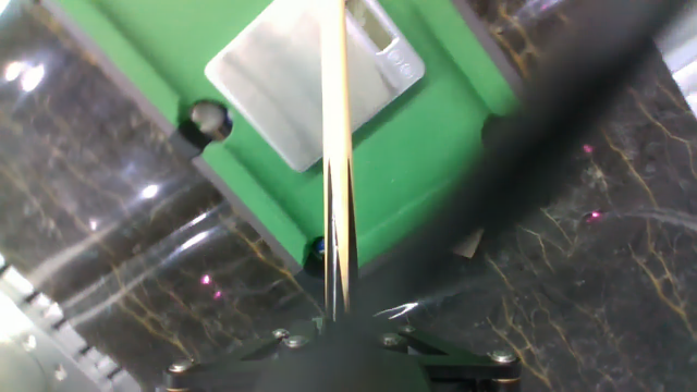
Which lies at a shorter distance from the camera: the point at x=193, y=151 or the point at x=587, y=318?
It's the point at x=193, y=151.
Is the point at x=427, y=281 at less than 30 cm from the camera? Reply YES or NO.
NO
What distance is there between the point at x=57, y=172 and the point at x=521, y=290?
They're about 45.1 cm apart.
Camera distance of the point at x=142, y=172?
45.6 cm.
